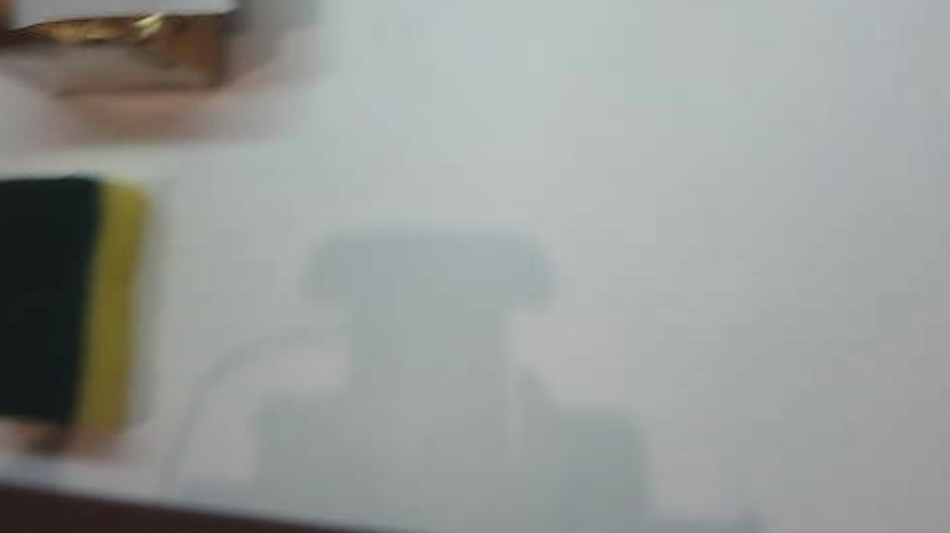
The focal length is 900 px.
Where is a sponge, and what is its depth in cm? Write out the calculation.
Location: (48, 330)
Edges: (36, 419), (61, 178)
Size in the image = sqrt((61 - 36)^2 + (419 - 178)^2) = 242 px
True size: about 9.7 cm
Depth = focal length * true size / size in the image = 900 * 9.7 / 242 = 36.1 cm
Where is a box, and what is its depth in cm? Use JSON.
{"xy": [153, 50], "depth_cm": 34.8}
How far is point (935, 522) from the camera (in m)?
0.256
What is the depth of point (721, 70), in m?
0.304
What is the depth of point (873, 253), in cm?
27.5
